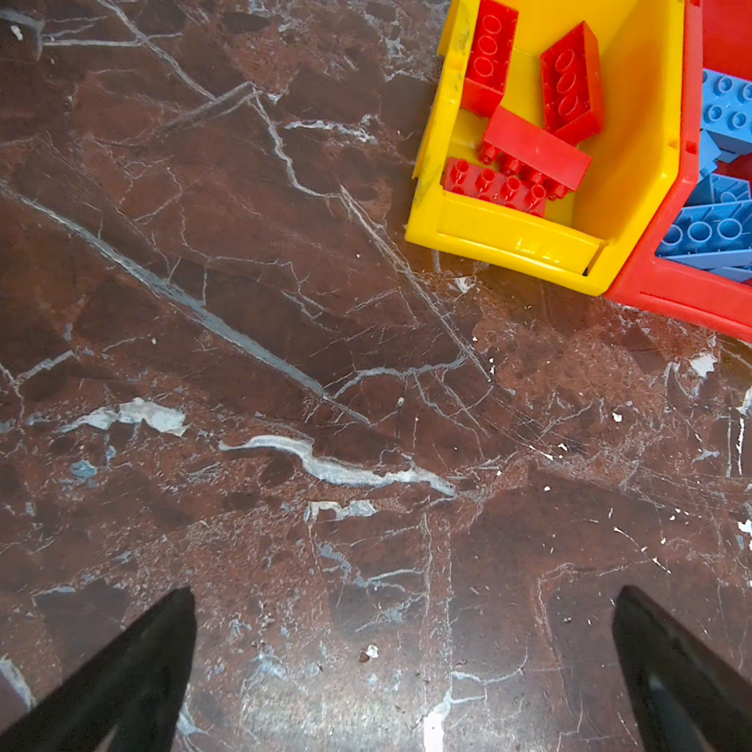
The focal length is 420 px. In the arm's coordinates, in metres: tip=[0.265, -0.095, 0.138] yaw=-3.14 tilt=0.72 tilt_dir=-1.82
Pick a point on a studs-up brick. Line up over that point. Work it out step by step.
Studs-up brick: at (741, 105)
Where the gripper would land: (345, 539)
Offset right in the image: about 0.243 m
Offset up in the image: about 0.247 m
Image right, in the arm's axes = (cos(yaw), sin(yaw)) = (cos(-3.14), sin(-3.14)) = (-1.000, -0.002)
Image up, in the arm's axes = (-sin(yaw), cos(yaw)) = (0.002, -1.000)
Move = offset right * image right + offset up * image up = 0.243 * (-1.000, -0.002) + 0.247 * (0.002, -1.000) = (-0.243, -0.247) m
Target = tip + move = (0.265, -0.095) + (-0.243, -0.247) = (0.022, -0.342) m
Distance to move = sqrt((-0.243)^2 + (-0.247)^2) = 0.346 m
Lined up before the move (within 0.02 m)? 0.346 >= 0.02, so no
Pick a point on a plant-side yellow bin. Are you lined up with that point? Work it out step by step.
Plant-side yellow bin: at (570, 249)
Where the gripper would land: (345, 539)
Offset right in the image: about 0.114 m
Offset up in the image: about 0.142 m
Image right, in the arm's axes = (cos(yaw), sin(yaw)) = (cos(-3.14), sin(-3.14)) = (-1.000, -0.002)
Image up, in the arm's axes = (-sin(yaw), cos(yaw)) = (0.002, -1.000)
Move = offset right * image right + offset up * image up = 0.114 * (-1.000, -0.002) + 0.142 * (0.002, -1.000) = (-0.114, -0.142) m
Target = tip + move = (0.265, -0.095) + (-0.114, -0.142) = (0.151, -0.237) m
Distance to move = sqrt((-0.114)^2 + (-0.142)^2) = 0.182 m
Lined up (within 0.02 m)? 0.182 >= 0.02, so no
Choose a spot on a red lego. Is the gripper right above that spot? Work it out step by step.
Red lego: at (570, 64)
Where the gripper would land: (345, 539)
Offset right in the image: about 0.134 m
Offset up in the image: about 0.270 m
Image right, in the arm's axes = (cos(yaw), sin(yaw)) = (cos(-3.14), sin(-3.14)) = (-1.000, -0.002)
Image up, in the arm's axes = (-sin(yaw), cos(yaw)) = (0.002, -1.000)
Move = offset right * image right + offset up * image up = 0.134 * (-1.000, -0.002) + 0.270 * (0.002, -1.000) = (-0.133, -0.270) m
Target = tip + move = (0.265, -0.095) + (-0.133, -0.270) = (0.132, -0.365) m
Distance to move = sqrt((-0.133)^2 + (-0.270)^2) = 0.301 m
Lined up (within 0.02 m)? 0.301 >= 0.02, so no
